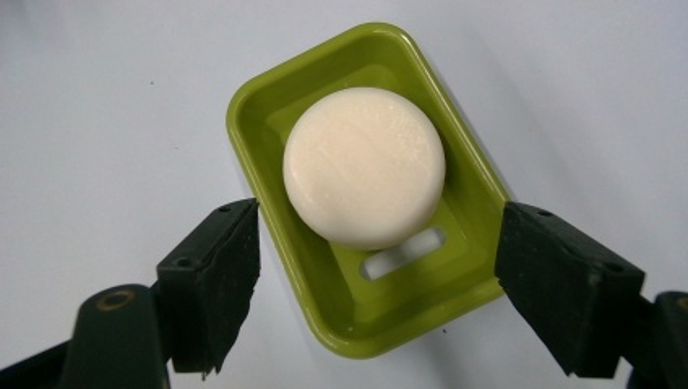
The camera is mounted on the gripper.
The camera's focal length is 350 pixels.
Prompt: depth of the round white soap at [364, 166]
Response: around 134 millimeters

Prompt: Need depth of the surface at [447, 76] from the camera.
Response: around 185 millimeters

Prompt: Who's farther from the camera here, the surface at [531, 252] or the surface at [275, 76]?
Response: the surface at [275, 76]

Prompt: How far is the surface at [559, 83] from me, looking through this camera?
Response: around 177 millimeters

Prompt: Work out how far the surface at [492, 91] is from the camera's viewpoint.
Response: around 181 millimeters

